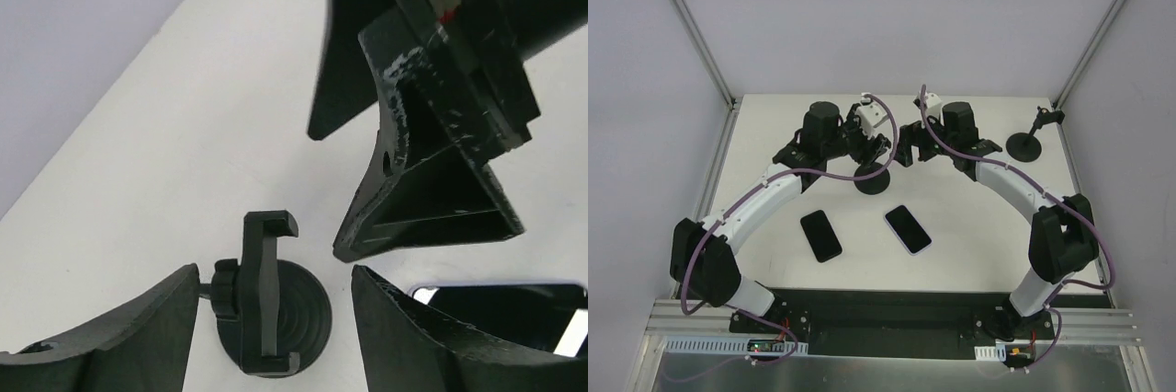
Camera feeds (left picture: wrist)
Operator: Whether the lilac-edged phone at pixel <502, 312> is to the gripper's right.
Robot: Yes
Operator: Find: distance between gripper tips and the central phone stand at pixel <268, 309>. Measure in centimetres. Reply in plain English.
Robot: Measured at the fingertips, my distance to the central phone stand at pixel <268, 309> is 4.7 centimeters.
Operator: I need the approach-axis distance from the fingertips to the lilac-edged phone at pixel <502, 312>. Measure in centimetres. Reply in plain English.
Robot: Moving straight along its axis, the tool tip reaches the level of the lilac-edged phone at pixel <502, 312> after 7.8 centimeters.
